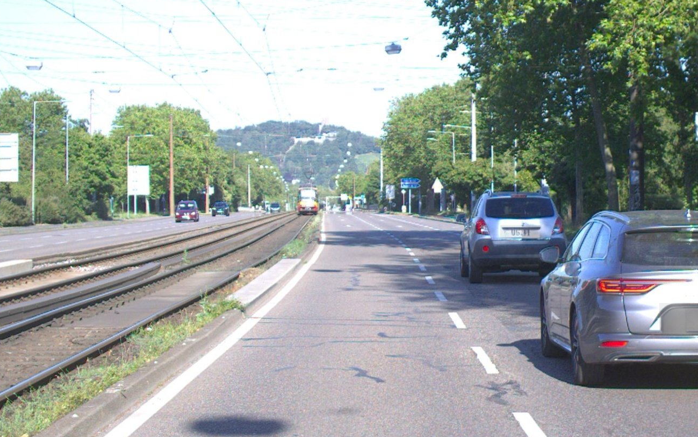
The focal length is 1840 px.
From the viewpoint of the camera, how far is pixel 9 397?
52.7ft

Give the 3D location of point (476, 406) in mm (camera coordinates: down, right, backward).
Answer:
(1395, 957, -13737)

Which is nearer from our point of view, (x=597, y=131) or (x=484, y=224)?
(x=484, y=224)

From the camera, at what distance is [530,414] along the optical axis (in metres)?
13.2

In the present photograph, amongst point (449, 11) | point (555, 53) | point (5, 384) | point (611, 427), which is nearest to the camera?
point (611, 427)

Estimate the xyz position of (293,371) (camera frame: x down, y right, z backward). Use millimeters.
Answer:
(1349, -497, -16379)

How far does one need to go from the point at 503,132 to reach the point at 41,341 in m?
55.9

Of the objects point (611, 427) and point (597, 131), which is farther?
point (597, 131)

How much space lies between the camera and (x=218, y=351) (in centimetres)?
1833

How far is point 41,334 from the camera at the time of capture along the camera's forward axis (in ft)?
73.6

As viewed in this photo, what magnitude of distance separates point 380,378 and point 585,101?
5687 cm

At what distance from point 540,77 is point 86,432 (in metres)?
53.3

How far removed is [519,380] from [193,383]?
9.14ft

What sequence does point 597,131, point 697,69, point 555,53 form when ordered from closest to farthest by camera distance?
point 697,69 < point 555,53 < point 597,131

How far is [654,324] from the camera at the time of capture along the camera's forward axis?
535 inches

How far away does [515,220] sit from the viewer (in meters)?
32.9

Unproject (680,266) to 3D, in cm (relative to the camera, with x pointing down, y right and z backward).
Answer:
(35, 248, -1371)

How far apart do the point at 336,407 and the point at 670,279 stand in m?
2.65

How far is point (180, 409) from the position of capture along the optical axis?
13.3m

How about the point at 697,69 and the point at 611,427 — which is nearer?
the point at 611,427

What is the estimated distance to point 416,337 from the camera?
20307 mm

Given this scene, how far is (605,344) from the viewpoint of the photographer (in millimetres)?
14214

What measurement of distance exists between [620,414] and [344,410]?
6.57 ft
